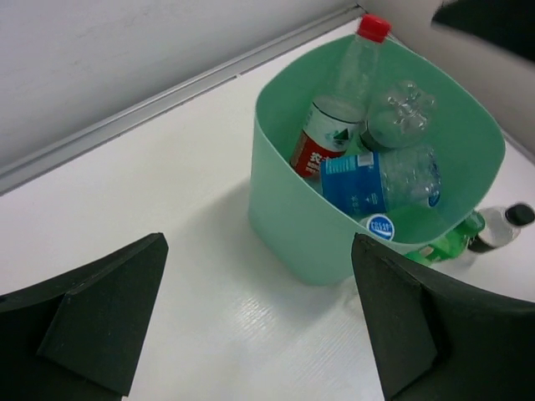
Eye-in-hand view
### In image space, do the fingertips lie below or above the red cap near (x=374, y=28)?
In the image, the fingertips are below the red cap near (x=374, y=28).

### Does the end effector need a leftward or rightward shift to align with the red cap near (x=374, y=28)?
For the red cap near (x=374, y=28), it's right.

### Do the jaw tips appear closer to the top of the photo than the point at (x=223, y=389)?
Yes.

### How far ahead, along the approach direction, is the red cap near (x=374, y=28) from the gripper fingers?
I'd say 25.1 centimetres.

